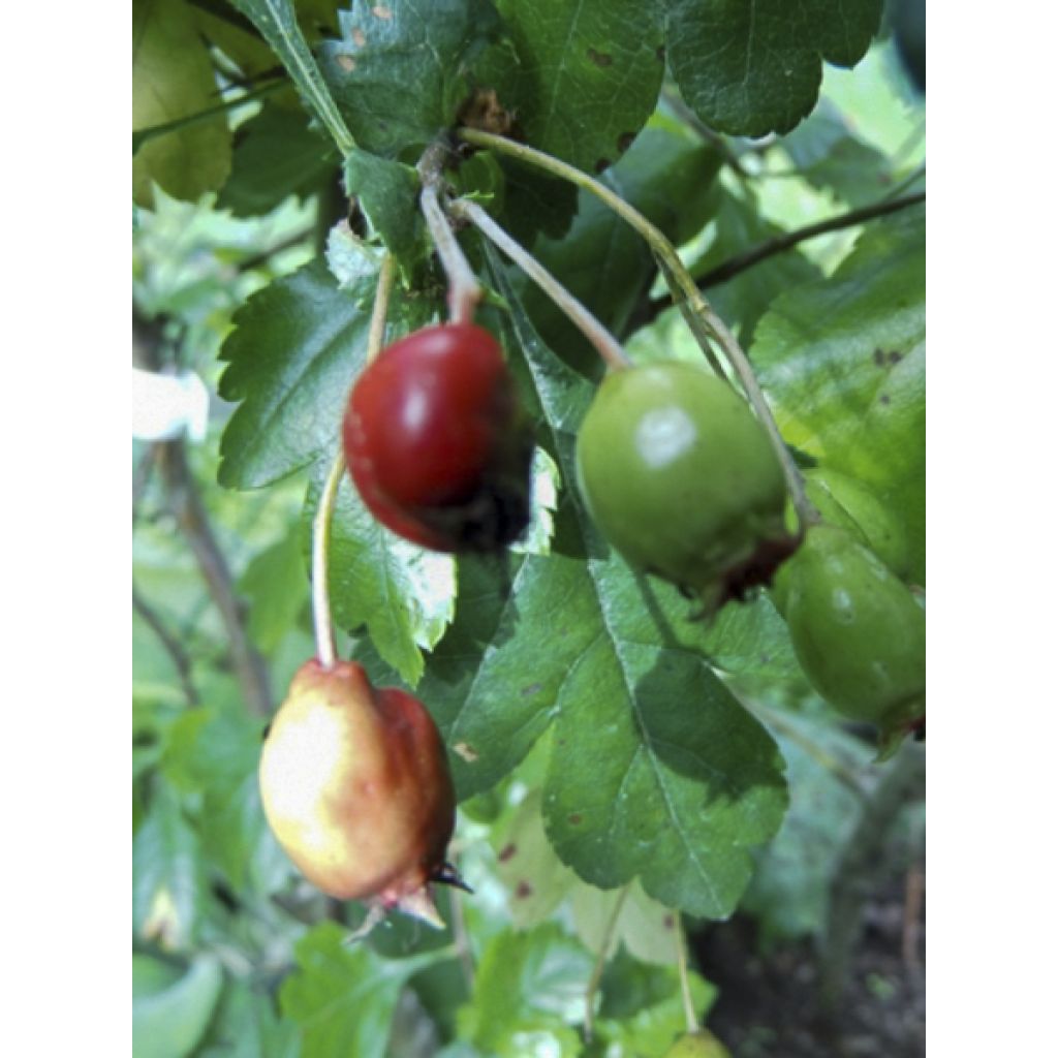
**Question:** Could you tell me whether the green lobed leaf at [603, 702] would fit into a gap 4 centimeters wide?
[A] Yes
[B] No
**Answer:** A

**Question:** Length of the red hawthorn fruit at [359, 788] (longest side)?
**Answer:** 1.5 centimeters.

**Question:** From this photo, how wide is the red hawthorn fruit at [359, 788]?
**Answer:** 1.0 centimeters.

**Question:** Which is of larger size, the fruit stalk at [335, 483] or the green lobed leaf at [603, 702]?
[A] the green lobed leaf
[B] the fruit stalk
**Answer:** A

